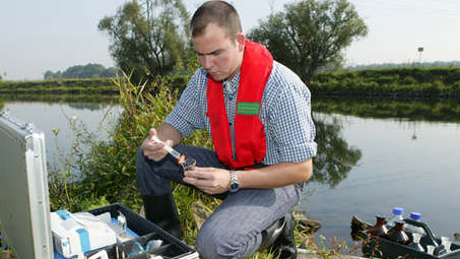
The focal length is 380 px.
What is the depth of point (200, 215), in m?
3.584
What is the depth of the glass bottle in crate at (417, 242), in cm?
345.1
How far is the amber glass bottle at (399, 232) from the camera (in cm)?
354.3
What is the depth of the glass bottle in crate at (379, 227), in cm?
376.0
